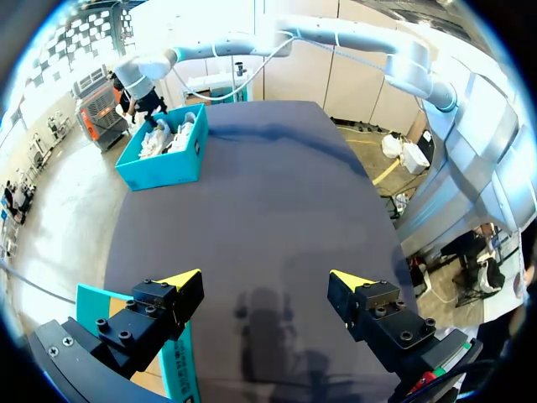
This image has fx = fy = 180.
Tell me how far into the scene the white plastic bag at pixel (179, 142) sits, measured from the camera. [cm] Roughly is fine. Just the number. 57
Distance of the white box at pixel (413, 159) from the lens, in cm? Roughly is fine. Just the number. 166
